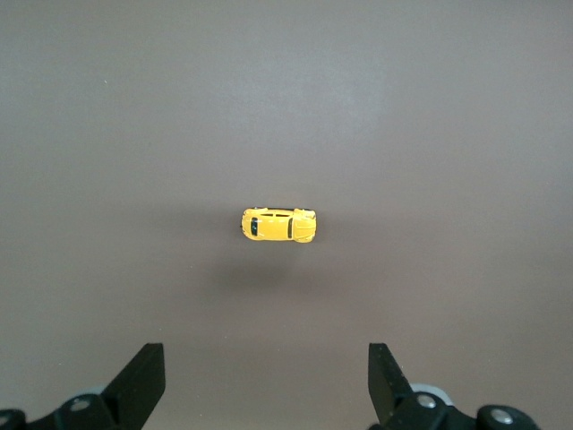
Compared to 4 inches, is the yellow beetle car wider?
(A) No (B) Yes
A
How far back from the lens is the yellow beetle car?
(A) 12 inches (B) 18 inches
B
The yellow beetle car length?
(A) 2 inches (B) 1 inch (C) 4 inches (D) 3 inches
C
